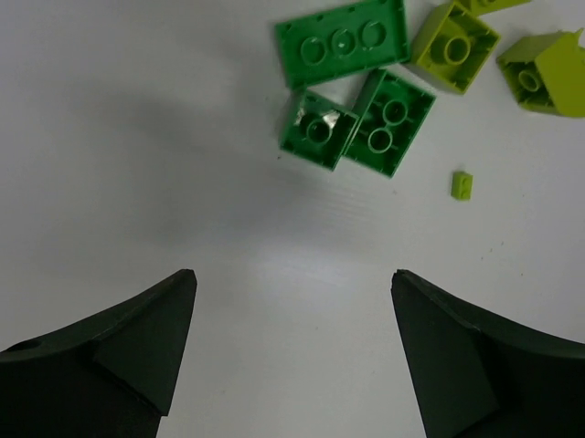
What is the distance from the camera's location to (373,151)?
19.3 cm

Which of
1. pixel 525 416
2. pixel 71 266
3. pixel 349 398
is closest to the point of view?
pixel 525 416

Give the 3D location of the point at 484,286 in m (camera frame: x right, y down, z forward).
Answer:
(0.138, 0.046, 0.265)

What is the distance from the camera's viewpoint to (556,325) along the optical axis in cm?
29.0

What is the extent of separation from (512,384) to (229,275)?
18.8 centimetres

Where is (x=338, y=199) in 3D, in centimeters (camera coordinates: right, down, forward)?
(2.4, -1.5, 22.3)

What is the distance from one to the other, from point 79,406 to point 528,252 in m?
0.281

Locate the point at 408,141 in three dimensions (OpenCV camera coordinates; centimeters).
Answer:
(5.8, -4.4, 19.1)

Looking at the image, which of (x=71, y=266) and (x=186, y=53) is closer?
(x=186, y=53)

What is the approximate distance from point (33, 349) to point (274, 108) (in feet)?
0.524

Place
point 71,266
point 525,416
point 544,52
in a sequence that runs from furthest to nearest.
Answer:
point 71,266 → point 544,52 → point 525,416

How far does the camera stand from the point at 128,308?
9.9cm

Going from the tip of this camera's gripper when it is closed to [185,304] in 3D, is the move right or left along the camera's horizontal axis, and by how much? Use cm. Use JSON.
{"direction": "left", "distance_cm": 4.0}

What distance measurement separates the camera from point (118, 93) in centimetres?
18.5

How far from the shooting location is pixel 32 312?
228 millimetres

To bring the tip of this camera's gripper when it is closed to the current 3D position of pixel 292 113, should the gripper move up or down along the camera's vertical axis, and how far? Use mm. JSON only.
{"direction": "up", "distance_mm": 80}

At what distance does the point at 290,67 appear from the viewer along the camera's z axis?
0.599 feet

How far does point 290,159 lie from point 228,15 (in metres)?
0.080

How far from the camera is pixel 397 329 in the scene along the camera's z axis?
0.888ft

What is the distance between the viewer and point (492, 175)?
230mm

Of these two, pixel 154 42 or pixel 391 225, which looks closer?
pixel 154 42

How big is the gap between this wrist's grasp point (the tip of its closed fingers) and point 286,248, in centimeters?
8.4

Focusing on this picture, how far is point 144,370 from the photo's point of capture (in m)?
0.098

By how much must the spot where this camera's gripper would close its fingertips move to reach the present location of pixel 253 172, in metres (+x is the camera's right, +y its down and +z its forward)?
(-0.024, -0.051, 0.062)

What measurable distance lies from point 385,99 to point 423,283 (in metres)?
0.106

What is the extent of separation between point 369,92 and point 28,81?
0.171m

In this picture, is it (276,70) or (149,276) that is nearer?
(276,70)
